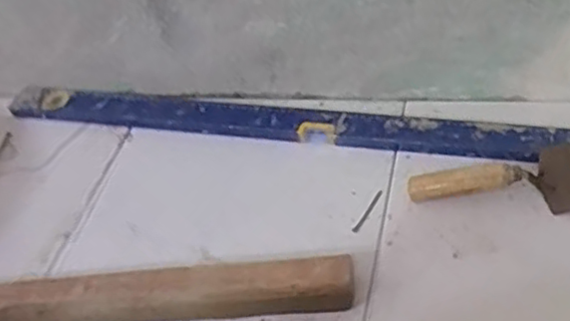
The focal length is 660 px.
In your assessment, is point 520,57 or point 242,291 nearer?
point 242,291

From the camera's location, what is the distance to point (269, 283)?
2.393 feet

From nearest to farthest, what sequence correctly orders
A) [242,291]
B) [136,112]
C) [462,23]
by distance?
[242,291]
[462,23]
[136,112]

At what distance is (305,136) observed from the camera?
0.927 meters

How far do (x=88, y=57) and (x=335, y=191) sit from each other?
447mm

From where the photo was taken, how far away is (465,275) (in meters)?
0.723

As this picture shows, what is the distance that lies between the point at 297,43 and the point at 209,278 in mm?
367

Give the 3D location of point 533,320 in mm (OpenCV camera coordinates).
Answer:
(266, 172, 662)

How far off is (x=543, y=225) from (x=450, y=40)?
276 millimetres

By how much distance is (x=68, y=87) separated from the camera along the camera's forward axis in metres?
1.093

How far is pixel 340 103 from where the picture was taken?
0.975m

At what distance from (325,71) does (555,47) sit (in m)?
0.329

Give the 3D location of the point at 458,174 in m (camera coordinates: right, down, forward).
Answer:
(0.211, 0.017, 0.771)

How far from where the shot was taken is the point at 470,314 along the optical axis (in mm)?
688

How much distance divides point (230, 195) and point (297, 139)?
119mm

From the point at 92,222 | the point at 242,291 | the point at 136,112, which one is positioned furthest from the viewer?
the point at 136,112

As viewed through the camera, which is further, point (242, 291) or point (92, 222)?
point (92, 222)

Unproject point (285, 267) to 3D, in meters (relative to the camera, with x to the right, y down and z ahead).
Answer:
(0.004, 0.121, 0.748)

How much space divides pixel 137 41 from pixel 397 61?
37.7cm

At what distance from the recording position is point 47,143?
1.070m

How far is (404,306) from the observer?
71.9cm

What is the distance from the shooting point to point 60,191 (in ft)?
3.230

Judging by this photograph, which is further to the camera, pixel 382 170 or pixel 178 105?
pixel 178 105
